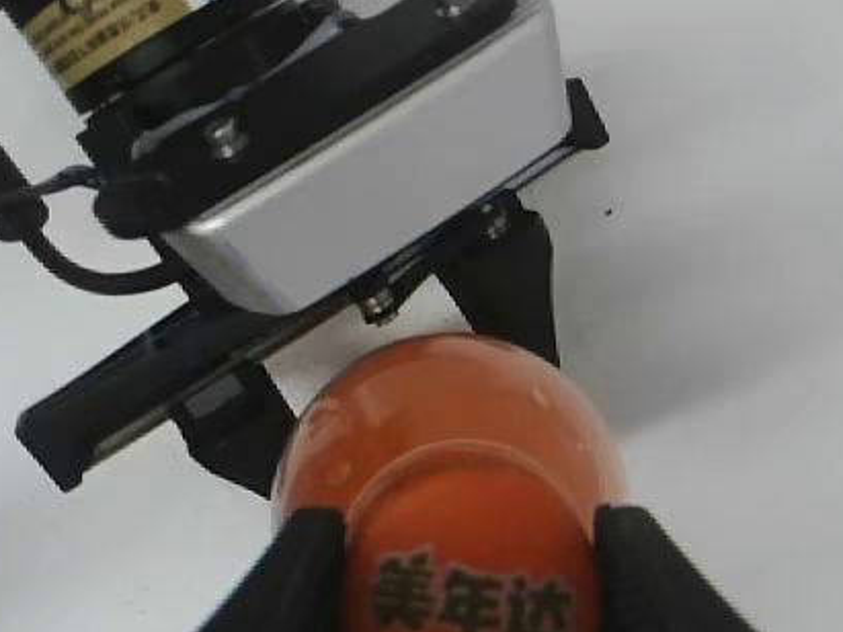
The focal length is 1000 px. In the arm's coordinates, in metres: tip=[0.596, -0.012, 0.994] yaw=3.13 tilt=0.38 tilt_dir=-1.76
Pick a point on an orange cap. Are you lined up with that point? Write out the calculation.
Orange cap: pixel (468, 606)
Where the gripper would land: (473, 586)
Error right in the image: about -0.002 m
Error up in the image: about 0.002 m
Image right, in the arm's axes = (cos(yaw), sin(yaw)) = (cos(3.13), sin(3.13)) = (-1.000, 0.012)
Image up, in the arm's axes = (-sin(yaw), cos(yaw)) = (-0.012, -1.000)
Move = error right * image right + error up * image up = -0.002 * (-1.000, 0.012) + 0.002 * (-0.012, -1.000) = (0.002, -0.002) m
New position = tip + move = (0.596, -0.012) + (0.002, -0.002) = (0.598, -0.014) m
Length of the move = sqrt(0.002^2 + (-0.002)^2) = 0.003 m
Lined up (within 0.02 m)? 0.003 < 0.02, so yes
